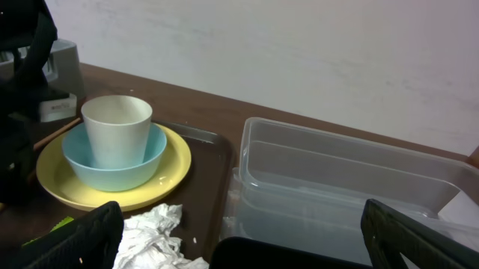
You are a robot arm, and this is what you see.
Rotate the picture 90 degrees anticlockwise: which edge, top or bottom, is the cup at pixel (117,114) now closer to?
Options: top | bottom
bottom
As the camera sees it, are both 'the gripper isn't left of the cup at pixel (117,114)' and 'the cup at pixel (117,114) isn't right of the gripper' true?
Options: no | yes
yes
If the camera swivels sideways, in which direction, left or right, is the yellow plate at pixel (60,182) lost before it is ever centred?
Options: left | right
right
